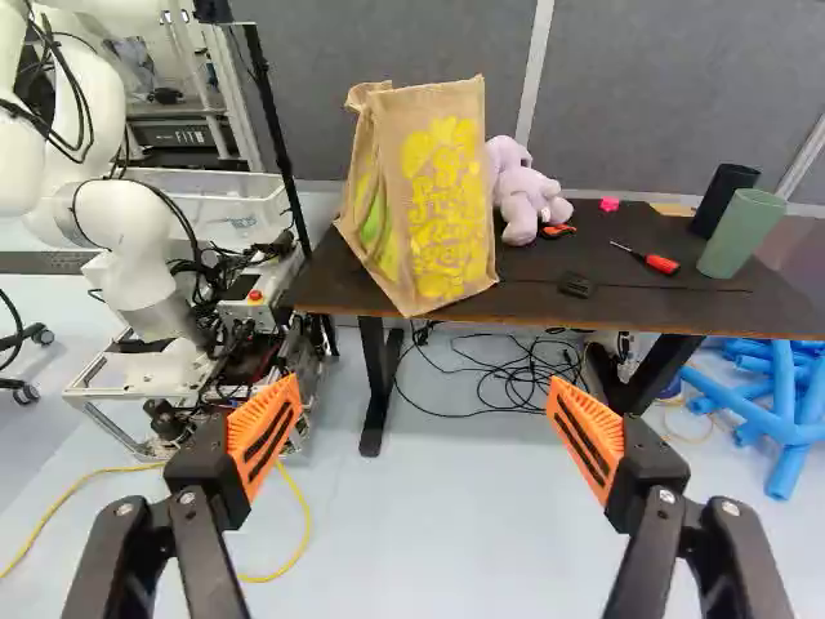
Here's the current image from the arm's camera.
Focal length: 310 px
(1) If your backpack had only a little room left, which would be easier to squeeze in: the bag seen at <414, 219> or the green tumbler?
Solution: The green tumbler
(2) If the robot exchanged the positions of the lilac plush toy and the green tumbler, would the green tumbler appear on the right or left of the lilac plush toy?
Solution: Left
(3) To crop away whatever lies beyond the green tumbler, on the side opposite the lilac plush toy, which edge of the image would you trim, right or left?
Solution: Right
